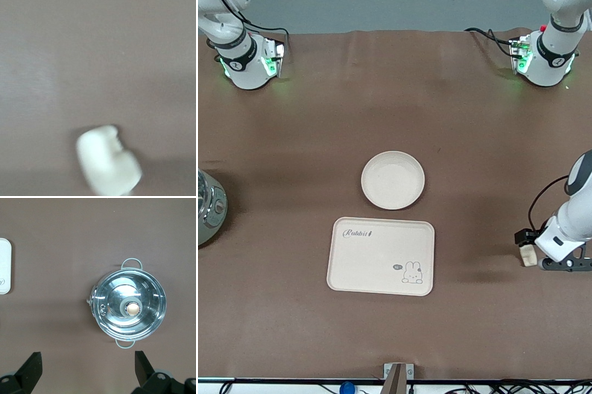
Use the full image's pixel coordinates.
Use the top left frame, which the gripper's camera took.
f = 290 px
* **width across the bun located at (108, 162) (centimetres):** 5
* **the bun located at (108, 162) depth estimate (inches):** 11
